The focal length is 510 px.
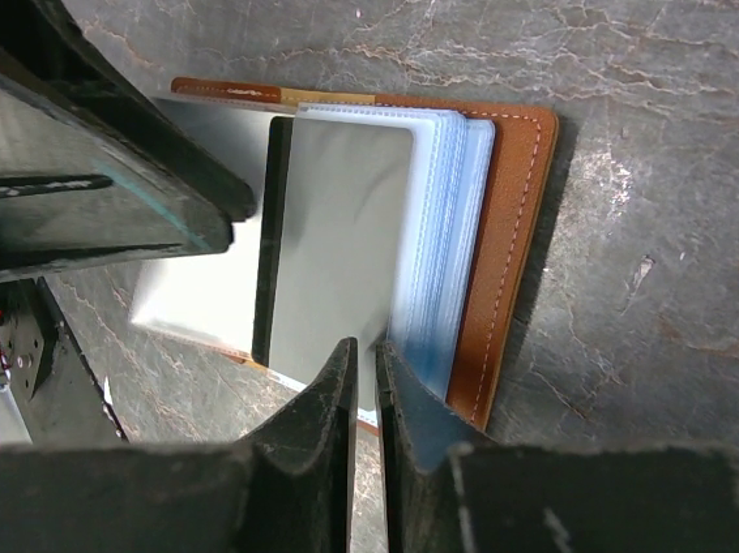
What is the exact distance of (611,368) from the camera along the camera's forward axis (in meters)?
0.120

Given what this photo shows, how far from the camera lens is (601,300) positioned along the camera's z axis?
121mm

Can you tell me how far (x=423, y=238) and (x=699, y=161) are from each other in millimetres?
64

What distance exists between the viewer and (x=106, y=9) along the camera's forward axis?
0.272m

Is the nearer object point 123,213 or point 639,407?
point 639,407

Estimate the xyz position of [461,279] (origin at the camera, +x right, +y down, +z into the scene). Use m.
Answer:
(0.024, 0.001, 0.133)

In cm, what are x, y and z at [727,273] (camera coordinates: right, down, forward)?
(7.4, -0.1, 10.4)

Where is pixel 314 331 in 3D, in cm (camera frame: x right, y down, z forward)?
(-1.8, 1.8, 16.7)

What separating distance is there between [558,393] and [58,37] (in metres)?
0.181

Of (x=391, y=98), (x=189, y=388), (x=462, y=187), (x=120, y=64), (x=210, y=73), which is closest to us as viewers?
(x=462, y=187)

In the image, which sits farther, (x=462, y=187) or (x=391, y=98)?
(x=391, y=98)

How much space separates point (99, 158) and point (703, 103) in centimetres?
14.6

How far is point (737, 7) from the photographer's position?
102mm

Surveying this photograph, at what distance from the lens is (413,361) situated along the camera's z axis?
0.472 feet

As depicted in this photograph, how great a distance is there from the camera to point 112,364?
0.961 ft

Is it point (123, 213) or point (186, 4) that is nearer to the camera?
point (123, 213)

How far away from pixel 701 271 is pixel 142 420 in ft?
0.874

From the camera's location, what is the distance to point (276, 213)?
17.1 cm

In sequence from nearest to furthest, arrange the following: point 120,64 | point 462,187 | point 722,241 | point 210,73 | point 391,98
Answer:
point 722,241
point 462,187
point 391,98
point 210,73
point 120,64

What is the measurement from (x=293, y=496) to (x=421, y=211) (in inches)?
4.03

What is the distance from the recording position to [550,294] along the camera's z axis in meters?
0.128

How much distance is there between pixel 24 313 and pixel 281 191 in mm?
290

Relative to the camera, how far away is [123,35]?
26.2 centimetres
